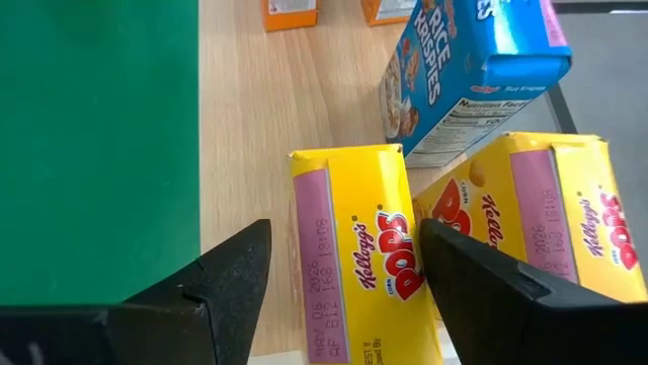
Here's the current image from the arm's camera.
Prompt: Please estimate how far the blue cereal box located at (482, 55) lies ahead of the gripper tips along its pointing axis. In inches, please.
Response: Roughly 2 in ahead of the tips.

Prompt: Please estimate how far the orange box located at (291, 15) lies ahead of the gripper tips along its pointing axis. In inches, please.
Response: Roughly 7 in ahead of the tips.

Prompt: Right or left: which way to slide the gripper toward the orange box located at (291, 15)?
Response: Left, as far as I can tell.

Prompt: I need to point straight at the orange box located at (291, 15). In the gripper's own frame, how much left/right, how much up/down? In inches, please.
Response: The gripper should go 1 in left and 3 in up.

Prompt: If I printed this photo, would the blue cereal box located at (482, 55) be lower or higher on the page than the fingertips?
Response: The blue cereal box located at (482, 55) is higher in the photo.

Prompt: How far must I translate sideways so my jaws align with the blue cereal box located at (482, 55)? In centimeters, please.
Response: Approximately 5 cm right.

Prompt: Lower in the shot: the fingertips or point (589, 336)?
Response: In the shot, point (589, 336) appears lower than the fingertips.

